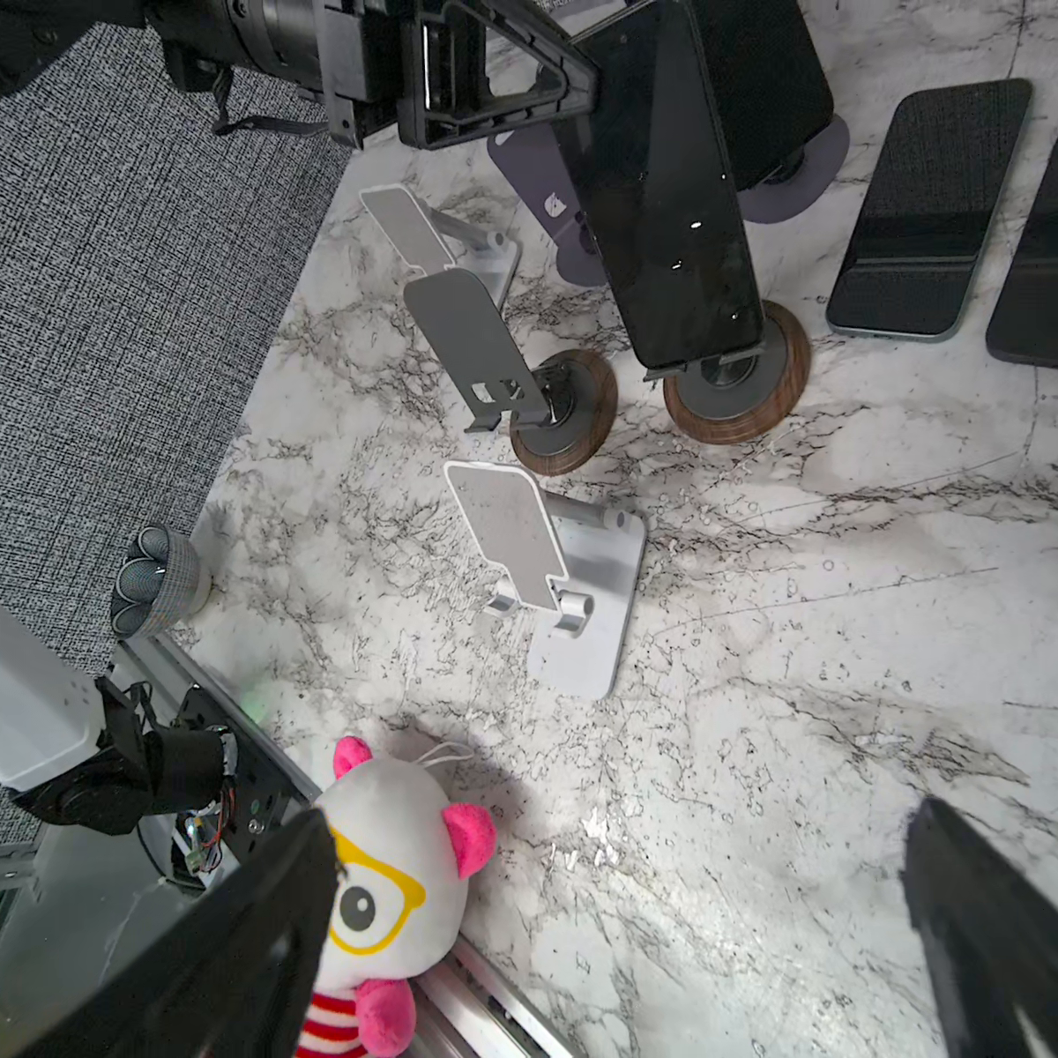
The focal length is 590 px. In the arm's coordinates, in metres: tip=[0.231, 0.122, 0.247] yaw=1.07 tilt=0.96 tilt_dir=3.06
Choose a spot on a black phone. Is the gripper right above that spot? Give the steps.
Black phone: at (926, 214)
Spot straight below the gripper: (837, 784)
Error right in the picture: about 0.090 m
Error up in the picture: about 0.276 m
Picture right, in the arm's axes = (cos(yaw), sin(yaw)) = (cos(1.07), sin(1.07)) = (0.480, 0.877)
Picture up, in the arm's axes = (-sin(yaw), cos(yaw)) = (-0.877, 0.480)
Move = error right * picture right + error up * picture up = 0.090 * (0.480, 0.877) + 0.276 * (-0.877, 0.480) = (-0.199, 0.211) m
Target = tip + move = (0.231, 0.122) + (-0.199, 0.211) = (0.032, 0.333) m
Length of the move = sqrt((-0.199)^2 + 0.211^2) = 0.290 m
Lined up (within 0.02 m)? 0.290 >= 0.02, so no
